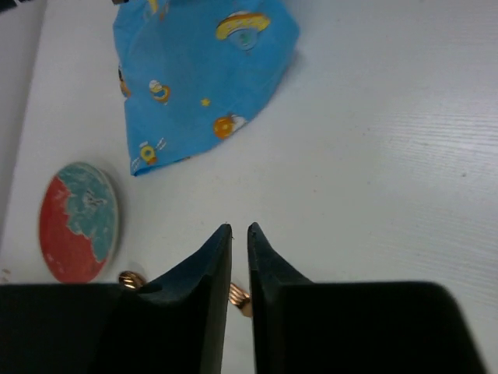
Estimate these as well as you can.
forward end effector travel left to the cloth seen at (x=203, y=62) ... 12 in.
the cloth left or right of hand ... Left.
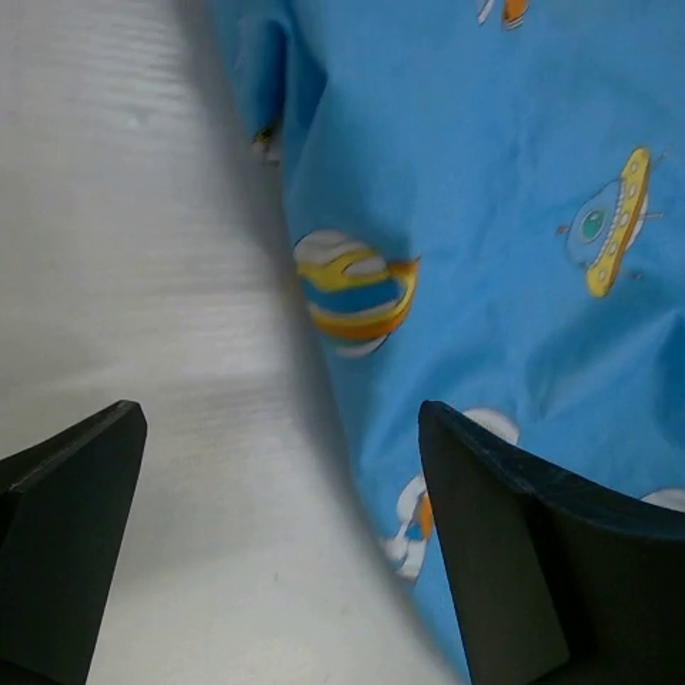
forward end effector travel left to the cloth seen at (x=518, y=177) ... 3 in.
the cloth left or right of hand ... Right.
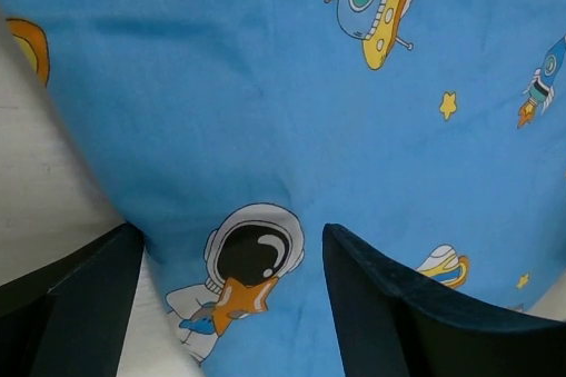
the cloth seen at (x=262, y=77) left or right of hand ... Right.
